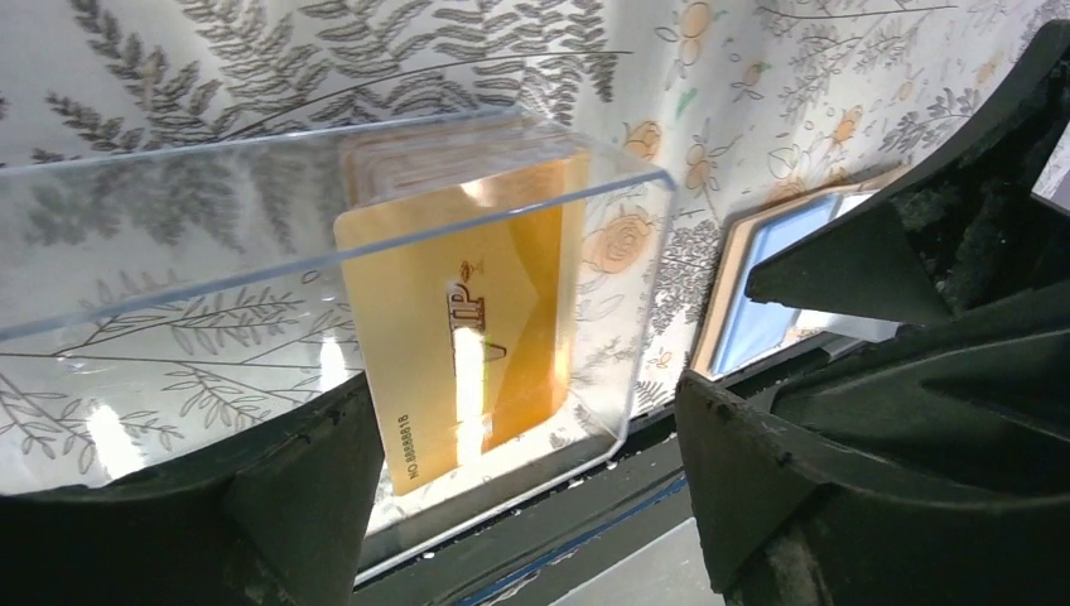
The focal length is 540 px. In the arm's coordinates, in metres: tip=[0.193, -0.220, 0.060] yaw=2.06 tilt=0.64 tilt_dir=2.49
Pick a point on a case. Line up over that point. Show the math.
Case: at (179, 331)
Where the gripper would land: (519, 366)
Error right in the picture ~ -0.076 m
Error up in the picture ~ 0.015 m
Picture right, in the arm's axes = (cos(yaw), sin(yaw)) = (cos(2.06), sin(2.06)) = (-0.470, 0.883)
Picture up, in the arm's axes = (-sin(yaw), cos(yaw)) = (-0.883, -0.470)
Move = error right * picture right + error up * picture up = -0.076 * (-0.470, 0.883) + 0.015 * (-0.883, -0.470) = (0.022, -0.074) m
New position = tip + move = (0.193, -0.220) + (0.022, -0.074) = (0.215, -0.294) m
Length of the move = sqrt(0.022**2 + (-0.074)**2) = 0.077 m
Lined up before moving (within 0.02 m)? 0.077 >= 0.02, so no
